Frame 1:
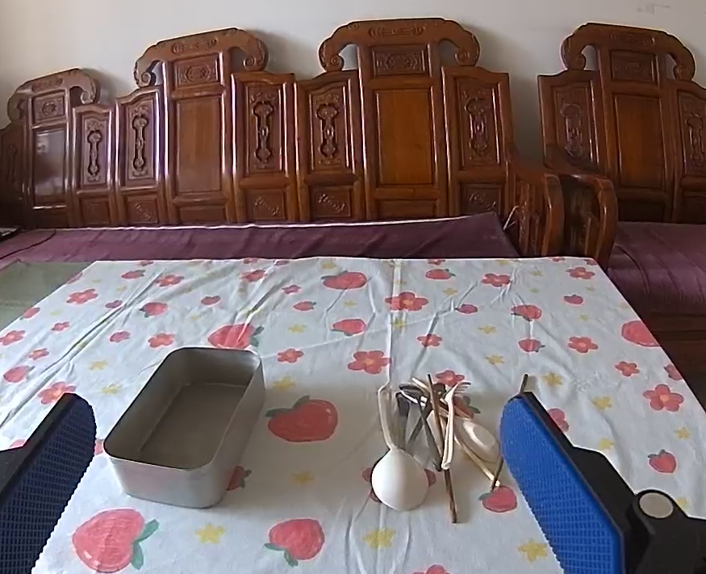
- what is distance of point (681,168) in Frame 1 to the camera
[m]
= 1.38
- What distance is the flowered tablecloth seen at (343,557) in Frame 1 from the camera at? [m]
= 0.37
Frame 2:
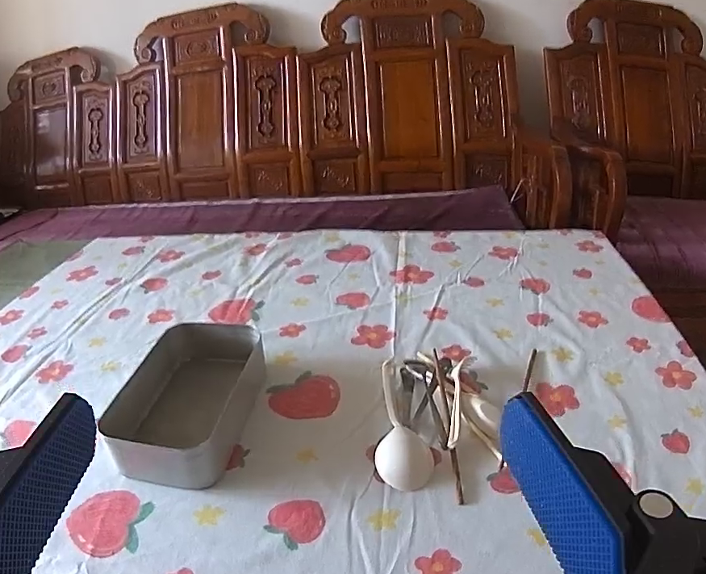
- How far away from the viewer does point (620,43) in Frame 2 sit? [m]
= 1.29
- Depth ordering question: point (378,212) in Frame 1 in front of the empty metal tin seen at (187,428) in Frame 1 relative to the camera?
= no
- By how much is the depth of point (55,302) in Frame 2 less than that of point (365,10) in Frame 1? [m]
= 0.70
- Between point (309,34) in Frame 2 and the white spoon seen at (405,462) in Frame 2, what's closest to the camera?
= white spoon seen at (405,462) in Frame 2
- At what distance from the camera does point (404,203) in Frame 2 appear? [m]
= 1.41
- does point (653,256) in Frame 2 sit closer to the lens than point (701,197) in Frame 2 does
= yes
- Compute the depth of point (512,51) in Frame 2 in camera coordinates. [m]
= 1.37
